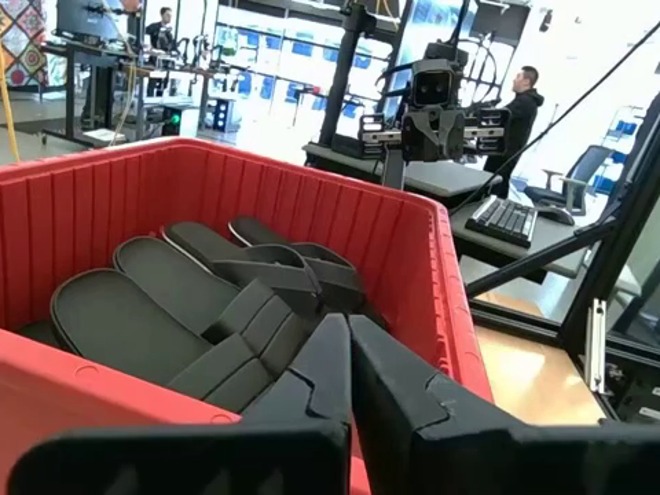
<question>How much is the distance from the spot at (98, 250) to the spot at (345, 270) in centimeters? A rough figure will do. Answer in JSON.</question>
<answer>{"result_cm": 32}</answer>
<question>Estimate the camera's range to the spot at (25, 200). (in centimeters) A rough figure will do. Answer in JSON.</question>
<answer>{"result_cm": 40}</answer>
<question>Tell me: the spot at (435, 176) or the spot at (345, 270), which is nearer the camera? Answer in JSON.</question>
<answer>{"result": "spot at (345, 270)"}</answer>
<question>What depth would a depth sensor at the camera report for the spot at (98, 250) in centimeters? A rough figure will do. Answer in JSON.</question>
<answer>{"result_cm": 54}</answer>
